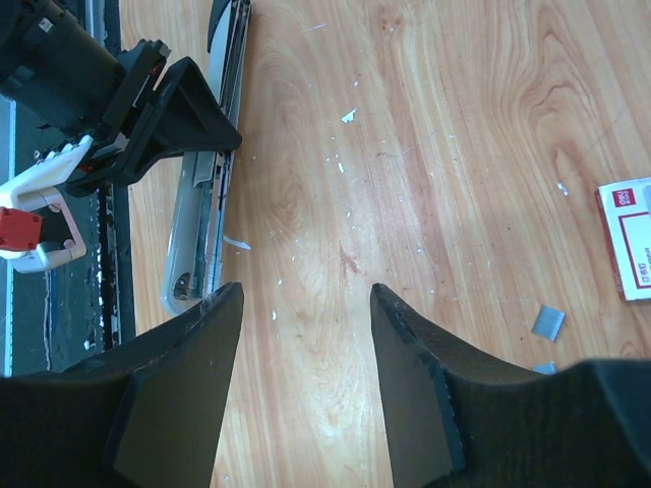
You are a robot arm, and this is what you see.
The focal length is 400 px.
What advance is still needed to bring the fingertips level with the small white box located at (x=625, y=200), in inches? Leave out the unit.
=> 3.3
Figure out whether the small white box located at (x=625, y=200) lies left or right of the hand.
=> right
